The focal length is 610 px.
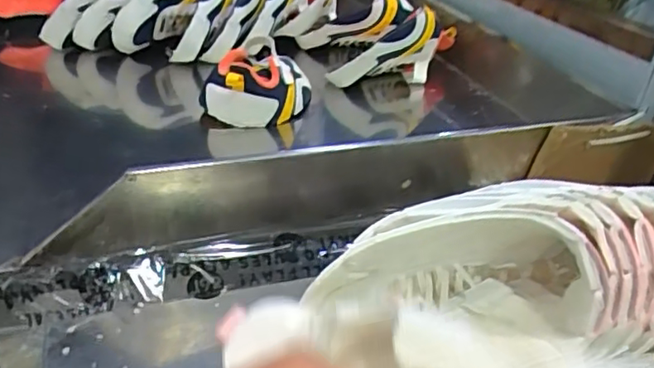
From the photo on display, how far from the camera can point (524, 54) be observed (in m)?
1.147

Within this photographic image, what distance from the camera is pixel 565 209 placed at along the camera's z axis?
0.487 metres

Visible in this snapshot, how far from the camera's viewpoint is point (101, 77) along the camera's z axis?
3.420 feet

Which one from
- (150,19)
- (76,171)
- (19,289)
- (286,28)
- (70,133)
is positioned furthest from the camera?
(286,28)

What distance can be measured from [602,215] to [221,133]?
550 mm

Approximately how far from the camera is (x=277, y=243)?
0.629m

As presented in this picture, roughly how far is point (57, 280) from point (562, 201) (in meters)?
0.450

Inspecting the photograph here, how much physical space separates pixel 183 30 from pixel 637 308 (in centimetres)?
88.2

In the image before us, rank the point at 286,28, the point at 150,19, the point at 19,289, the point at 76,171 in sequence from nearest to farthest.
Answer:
the point at 19,289, the point at 76,171, the point at 150,19, the point at 286,28

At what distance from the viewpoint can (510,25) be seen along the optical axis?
1144 mm

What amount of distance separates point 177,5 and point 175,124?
0.211m

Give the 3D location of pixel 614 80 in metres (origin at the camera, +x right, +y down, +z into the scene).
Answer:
(0.532, -0.191, 1.134)

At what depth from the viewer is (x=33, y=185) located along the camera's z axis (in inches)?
27.48

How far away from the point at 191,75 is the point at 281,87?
26.4 centimetres

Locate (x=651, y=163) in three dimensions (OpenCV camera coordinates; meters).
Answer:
(0.425, -0.027, 0.803)

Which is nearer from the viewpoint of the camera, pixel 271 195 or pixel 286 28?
pixel 271 195

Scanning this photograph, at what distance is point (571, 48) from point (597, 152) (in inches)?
17.79

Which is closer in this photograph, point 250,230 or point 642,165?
point 250,230

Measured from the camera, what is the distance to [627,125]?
74.2 cm

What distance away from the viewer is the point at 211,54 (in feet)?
3.538

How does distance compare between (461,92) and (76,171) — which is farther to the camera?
(461,92)

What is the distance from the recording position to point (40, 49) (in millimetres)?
1056

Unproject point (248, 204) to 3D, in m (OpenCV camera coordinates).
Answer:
(-0.079, 0.021, 0.622)
